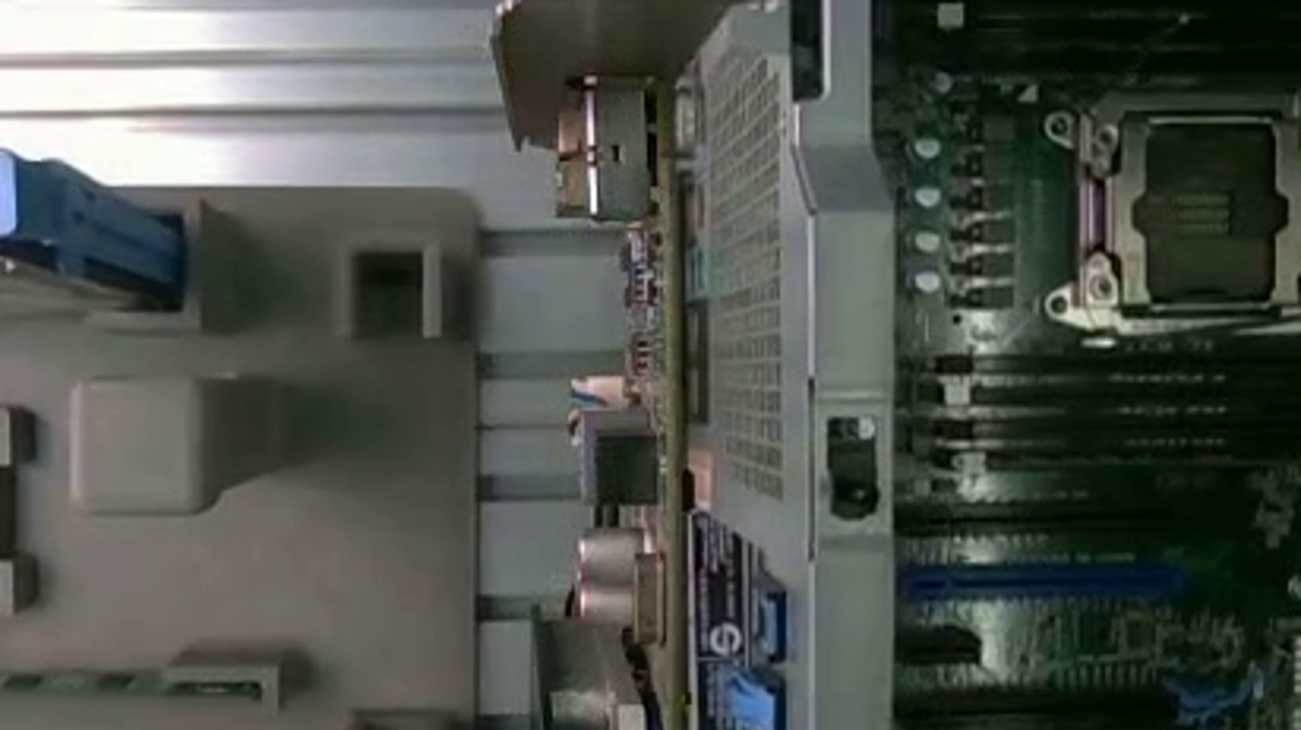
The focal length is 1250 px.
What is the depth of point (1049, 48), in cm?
38.6
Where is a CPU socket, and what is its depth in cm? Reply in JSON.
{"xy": [1211, 188], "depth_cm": 38.9}
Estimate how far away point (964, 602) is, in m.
0.396
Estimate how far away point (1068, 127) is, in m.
0.389
